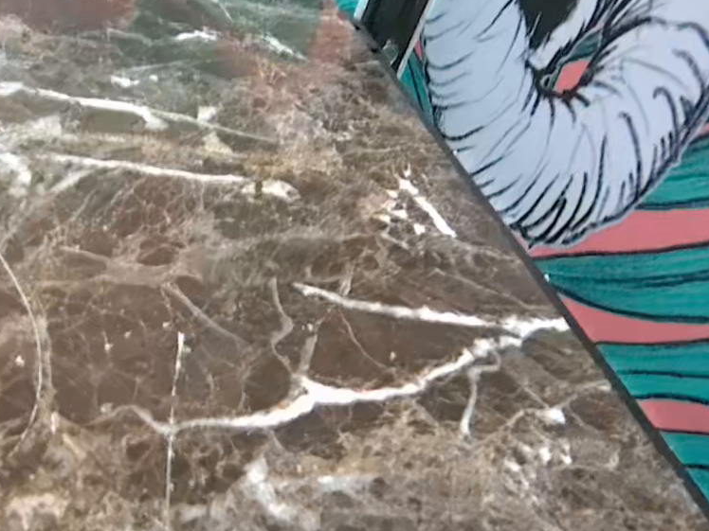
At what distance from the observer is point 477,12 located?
1.517 feet

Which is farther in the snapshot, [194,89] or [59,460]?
[194,89]

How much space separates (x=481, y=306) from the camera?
0.277 m

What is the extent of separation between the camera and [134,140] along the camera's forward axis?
0.878 ft

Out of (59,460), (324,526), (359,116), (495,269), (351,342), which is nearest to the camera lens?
(59,460)

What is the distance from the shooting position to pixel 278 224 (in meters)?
0.265

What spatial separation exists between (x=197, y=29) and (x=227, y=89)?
0.054 meters

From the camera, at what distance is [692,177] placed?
34.0cm

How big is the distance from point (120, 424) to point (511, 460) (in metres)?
0.129

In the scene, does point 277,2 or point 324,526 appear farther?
point 277,2

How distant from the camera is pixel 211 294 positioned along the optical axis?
0.222m

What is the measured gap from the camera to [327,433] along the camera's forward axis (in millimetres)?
201

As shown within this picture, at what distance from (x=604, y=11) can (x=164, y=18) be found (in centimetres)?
22.6

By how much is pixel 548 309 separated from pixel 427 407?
0.089m

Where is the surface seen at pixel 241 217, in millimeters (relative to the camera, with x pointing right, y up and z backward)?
(-47, 18, -259)

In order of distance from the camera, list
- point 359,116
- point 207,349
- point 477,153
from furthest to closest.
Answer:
1. point 477,153
2. point 359,116
3. point 207,349

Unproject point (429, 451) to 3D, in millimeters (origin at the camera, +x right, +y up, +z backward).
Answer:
(23, -56, -213)

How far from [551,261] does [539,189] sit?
40 mm

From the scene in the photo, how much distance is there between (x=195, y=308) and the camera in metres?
0.215

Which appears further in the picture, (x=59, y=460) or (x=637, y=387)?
(x=637, y=387)

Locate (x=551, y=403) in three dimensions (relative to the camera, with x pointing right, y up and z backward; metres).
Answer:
(0.068, -0.048, -0.252)

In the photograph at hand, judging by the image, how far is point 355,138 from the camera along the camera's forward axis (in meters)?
0.336

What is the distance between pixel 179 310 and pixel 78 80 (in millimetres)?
136
